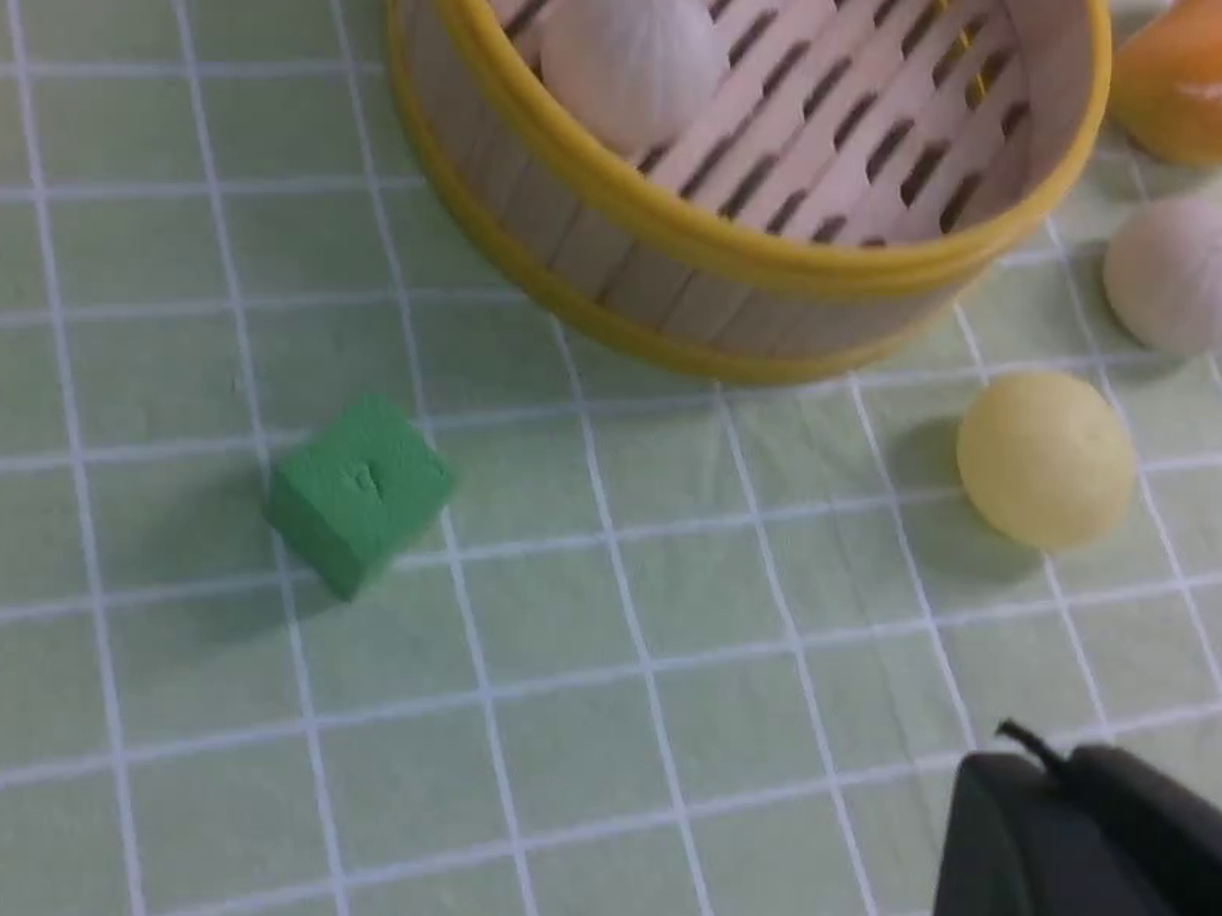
The span of the green cube from edge to edge is 4.7 cm.
